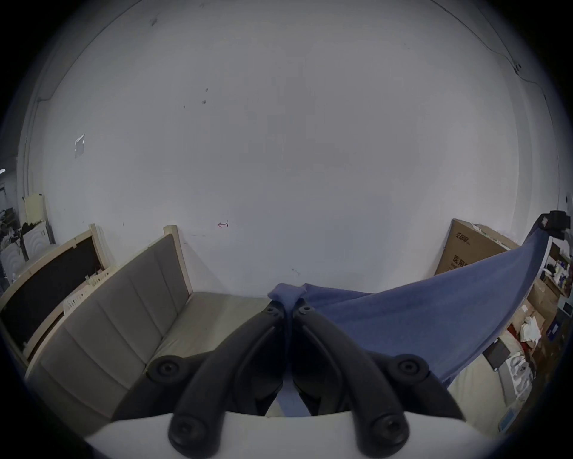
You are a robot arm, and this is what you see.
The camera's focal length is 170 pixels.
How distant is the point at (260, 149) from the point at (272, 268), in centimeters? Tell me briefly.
The distance of the point at (272, 268) from the point at (260, 149) is about 52.9cm.
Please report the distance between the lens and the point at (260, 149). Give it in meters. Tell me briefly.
The point at (260, 149) appears at a camera distance of 0.608m.
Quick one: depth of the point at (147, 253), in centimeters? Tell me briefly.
In camera coordinates, the point at (147, 253) has a depth of 51.6cm.
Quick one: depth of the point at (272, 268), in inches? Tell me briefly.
Along the camera's viewing axis, the point at (272, 268) is 31.2in out.
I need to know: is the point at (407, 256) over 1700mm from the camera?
no
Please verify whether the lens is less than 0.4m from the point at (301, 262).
no
